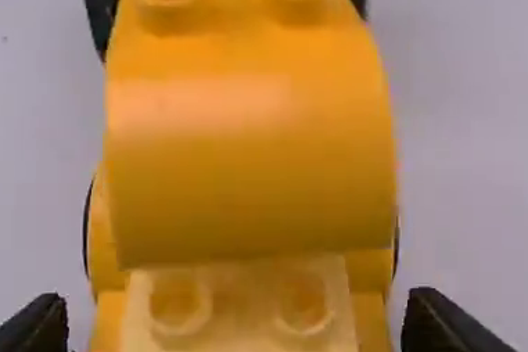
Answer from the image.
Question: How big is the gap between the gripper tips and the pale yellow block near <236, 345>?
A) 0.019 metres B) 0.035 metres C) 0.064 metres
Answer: B) 0.035 metres

